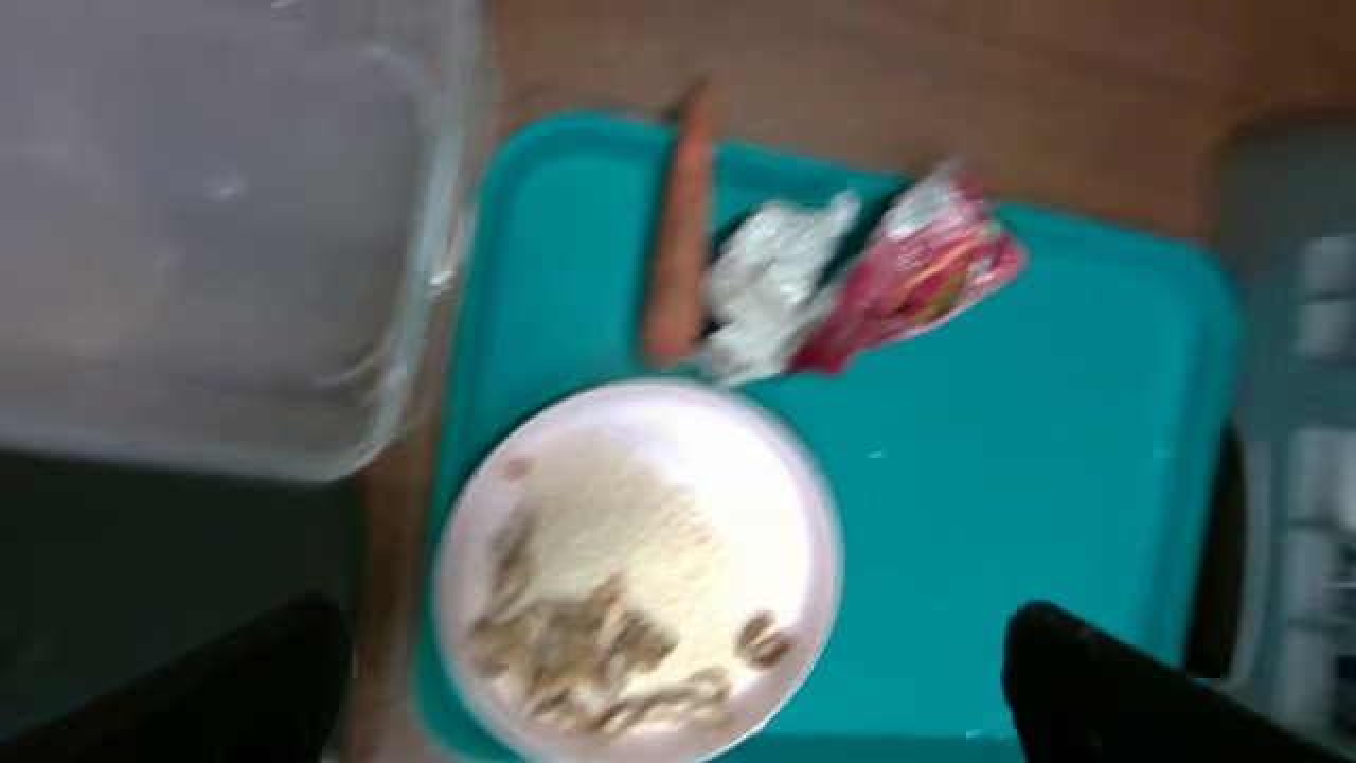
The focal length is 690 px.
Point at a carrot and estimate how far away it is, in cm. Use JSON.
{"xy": [674, 221], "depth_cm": 30.0}
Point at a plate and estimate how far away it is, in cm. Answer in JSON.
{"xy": [638, 560], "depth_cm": 32.4}
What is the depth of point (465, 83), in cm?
29.9
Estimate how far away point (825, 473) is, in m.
0.352
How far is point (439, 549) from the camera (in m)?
0.304
